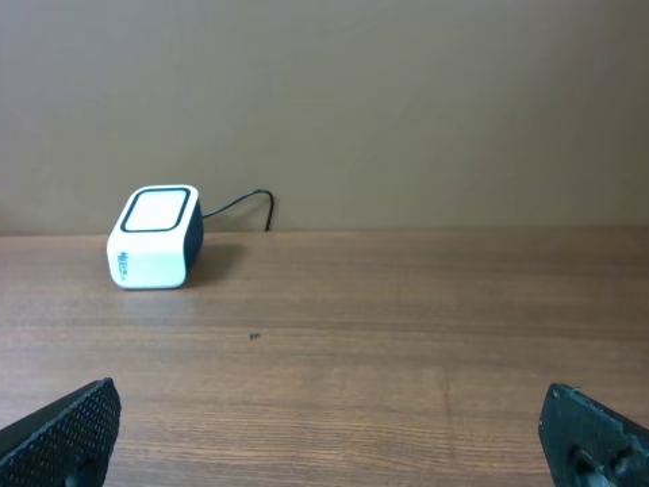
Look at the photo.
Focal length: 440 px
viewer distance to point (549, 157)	569 mm
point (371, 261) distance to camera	545 mm
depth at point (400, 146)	579 mm
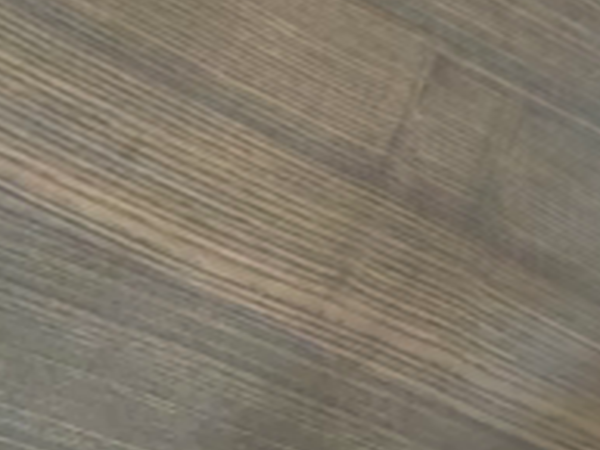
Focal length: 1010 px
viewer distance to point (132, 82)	289 mm
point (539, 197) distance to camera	342 mm
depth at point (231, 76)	301 mm
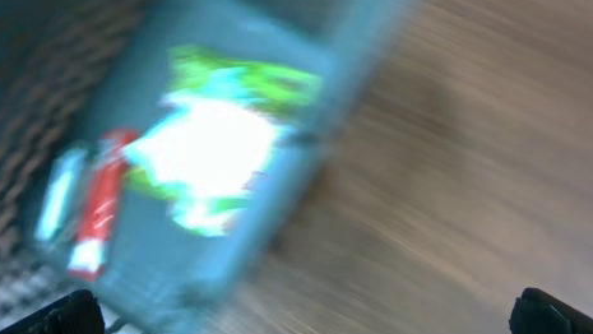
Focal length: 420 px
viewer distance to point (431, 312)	442 mm
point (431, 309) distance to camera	442 mm
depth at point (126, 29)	437 mm
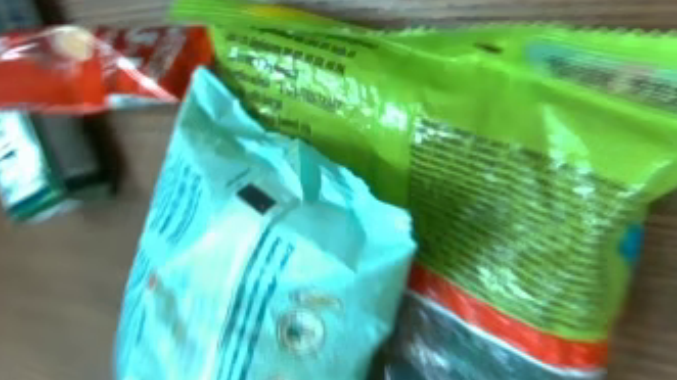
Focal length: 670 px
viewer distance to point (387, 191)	169 mm
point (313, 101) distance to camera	170 mm
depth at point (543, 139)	146 mm
